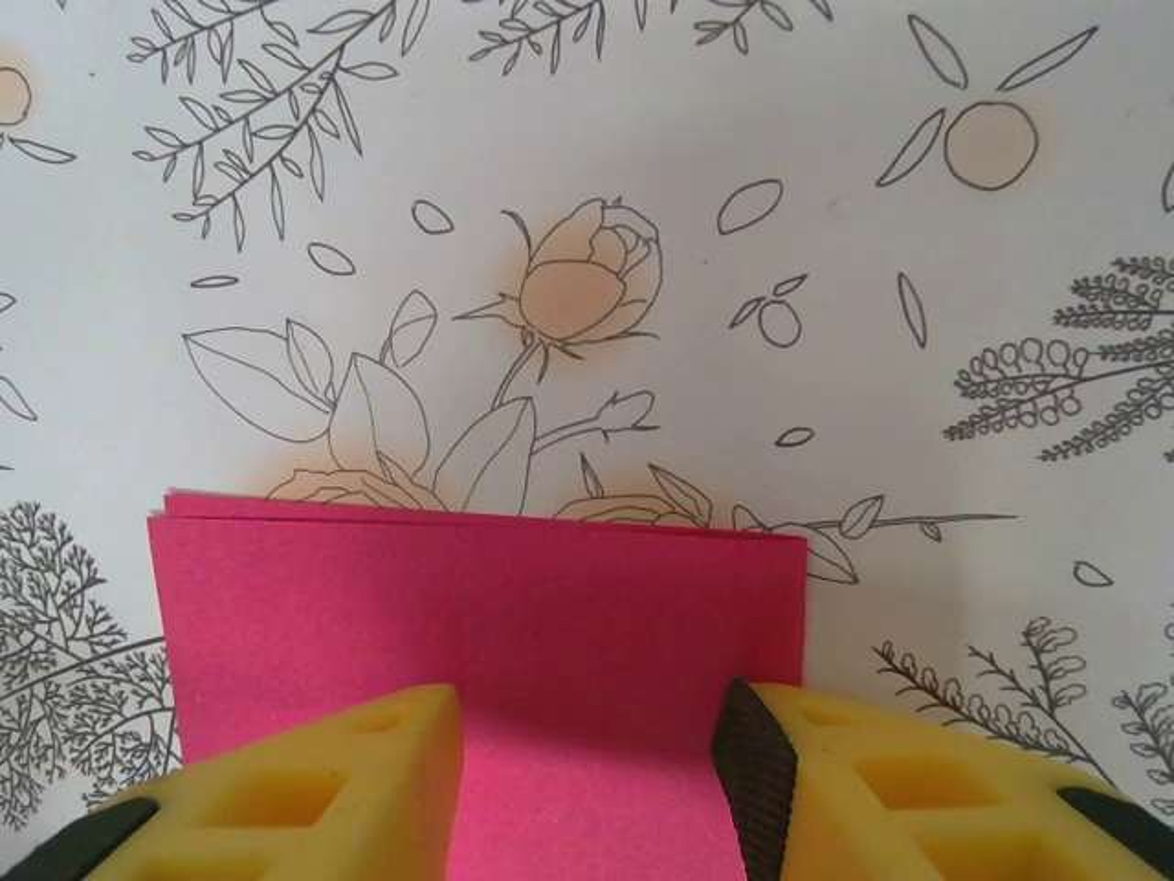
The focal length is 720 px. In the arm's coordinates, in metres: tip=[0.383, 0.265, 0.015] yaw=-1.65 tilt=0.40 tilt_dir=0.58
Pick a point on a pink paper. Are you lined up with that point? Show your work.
Pink paper: pixel (593, 643)
Where the gripper would land: (606, 703)
Error right in the image ≈ -0.002 m
Error up in the image ≈ 0.009 m
Image right, in the arm's axes = (cos(yaw), sin(yaw)) = (cos(-1.65), sin(-1.65)) = (-0.079, -0.997)
Image up, in the arm's axes = (-sin(yaw), cos(yaw)) = (0.997, -0.079)
Move = error right × image right + error up × image up = -0.002 × (-0.079, -0.997) + 0.009 × (0.997, -0.079) = (0.009, 0.001) m
Goal = tip + move = (0.383, 0.265) + (0.009, 0.001) = (0.392, 0.266) m
Length of the move = √(0.009² + 0.001²) = 0.009 m
Lined up (within 0.02 m)? 0.009 < 0.02, so yes
